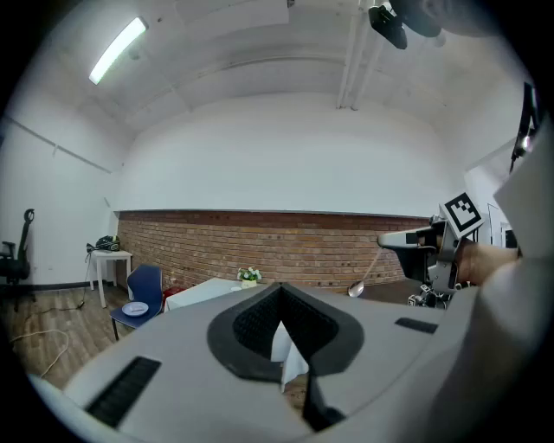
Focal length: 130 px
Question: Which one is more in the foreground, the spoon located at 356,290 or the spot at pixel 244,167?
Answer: spoon located at 356,290

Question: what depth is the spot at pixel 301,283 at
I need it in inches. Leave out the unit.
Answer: 43.4

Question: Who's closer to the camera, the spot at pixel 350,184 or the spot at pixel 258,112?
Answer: spot at pixel 350,184

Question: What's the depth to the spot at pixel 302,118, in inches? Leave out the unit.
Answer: 48.9

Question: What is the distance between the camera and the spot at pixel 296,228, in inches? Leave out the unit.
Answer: 46.8

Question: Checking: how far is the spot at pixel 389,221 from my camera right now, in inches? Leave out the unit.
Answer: 43.6

